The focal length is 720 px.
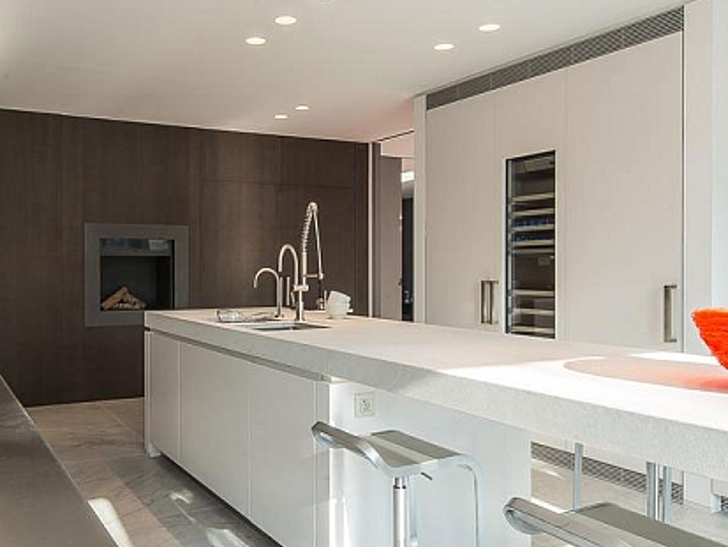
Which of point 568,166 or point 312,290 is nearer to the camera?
point 568,166

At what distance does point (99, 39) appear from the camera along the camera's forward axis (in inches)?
153

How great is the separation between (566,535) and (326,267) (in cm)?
561

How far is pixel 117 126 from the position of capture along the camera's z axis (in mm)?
5891

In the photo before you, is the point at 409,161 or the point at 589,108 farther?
the point at 409,161

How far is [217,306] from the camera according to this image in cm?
638

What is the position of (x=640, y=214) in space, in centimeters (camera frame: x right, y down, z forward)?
(140, -30, 404)

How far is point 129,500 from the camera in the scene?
339cm

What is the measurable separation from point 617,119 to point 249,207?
3435 millimetres

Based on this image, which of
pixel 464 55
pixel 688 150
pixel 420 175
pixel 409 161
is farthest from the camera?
pixel 409 161

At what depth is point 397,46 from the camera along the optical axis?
14.0ft

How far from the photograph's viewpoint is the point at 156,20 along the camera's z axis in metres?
3.64

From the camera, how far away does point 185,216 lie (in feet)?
20.4

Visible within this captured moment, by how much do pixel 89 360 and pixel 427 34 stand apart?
370 cm

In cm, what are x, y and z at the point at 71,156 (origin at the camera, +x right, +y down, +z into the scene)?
(-242, -96, 568)

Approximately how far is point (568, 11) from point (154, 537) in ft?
10.5

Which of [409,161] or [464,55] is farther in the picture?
[409,161]

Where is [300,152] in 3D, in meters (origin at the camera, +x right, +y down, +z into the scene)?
(-0.64, -1.14, 6.89)

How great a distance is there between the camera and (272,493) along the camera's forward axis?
271 centimetres

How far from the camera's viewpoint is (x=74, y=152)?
5.70 m

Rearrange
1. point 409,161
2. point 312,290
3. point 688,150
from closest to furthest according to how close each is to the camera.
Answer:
point 688,150 → point 312,290 → point 409,161

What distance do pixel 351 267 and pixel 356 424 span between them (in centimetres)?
477

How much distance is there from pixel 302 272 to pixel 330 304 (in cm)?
40
